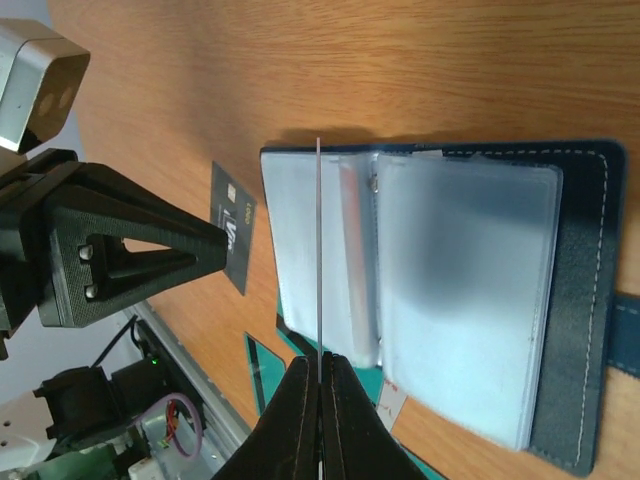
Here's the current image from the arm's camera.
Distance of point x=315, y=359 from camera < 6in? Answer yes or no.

yes

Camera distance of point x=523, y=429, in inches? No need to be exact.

5in

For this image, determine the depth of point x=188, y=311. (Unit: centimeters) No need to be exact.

40cm

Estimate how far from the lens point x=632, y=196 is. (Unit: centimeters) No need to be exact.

9cm

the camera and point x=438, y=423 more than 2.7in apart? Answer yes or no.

yes

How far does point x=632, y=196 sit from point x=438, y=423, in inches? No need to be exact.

5in

